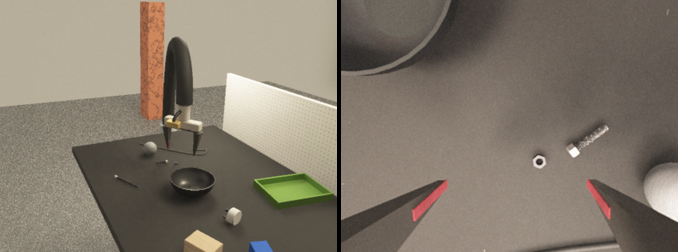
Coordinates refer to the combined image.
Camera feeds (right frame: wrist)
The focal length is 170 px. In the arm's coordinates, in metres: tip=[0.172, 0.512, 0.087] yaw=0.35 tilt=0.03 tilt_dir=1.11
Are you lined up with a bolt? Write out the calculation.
Bolt: pixel (586, 140)
Going straight down, the gripper lands at: (521, 158)
Gap right in the picture: about 0.070 m
Gap up in the picture: about 0.022 m
Picture right, in the arm's axes = (cos(yaw), sin(yaw)) = (cos(0.35), sin(0.35)) = (0.939, 0.343)
Picture up, in the arm's axes = (-sin(yaw), cos(yaw)) = (-0.343, 0.939)
Move = gap right * picture right + gap up * picture up = 0.070 * (0.939, 0.343) + 0.022 * (-0.343, 0.939) = (0.058, 0.045) m
Goal = tip + move = (0.172, 0.512) + (0.058, 0.045) = (0.230, 0.557) m
Length of the move = sqrt(0.058^2 + 0.045^2) = 0.073 m
Lined up (within 0.02 m)? 0.073 >= 0.02, so no
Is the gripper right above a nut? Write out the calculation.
Nut: pixel (539, 164)
Going straight down, the gripper lands at: (521, 158)
Gap right in the picture: about 0.020 m
Gap up in the picture: about -0.005 m
Picture right, in the arm's axes = (cos(yaw), sin(yaw)) = (cos(0.35), sin(0.35)) = (0.939, 0.343)
Picture up, in the arm's axes = (-sin(yaw), cos(yaw)) = (-0.343, 0.939)
Move = gap right * picture right + gap up * picture up = 0.020 * (0.939, 0.343) + (-0.005) * (-0.343, 0.939) = (0.020, 0.002) m
Goal = tip + move = (0.172, 0.512) + (0.020, 0.002) = (0.192, 0.514) m
Length of the move = sqrt(0.020^2 + 0.002^2) = 0.02010 m
Lined up (within 0.02 m)? 0.02010 >= 0.02, so no
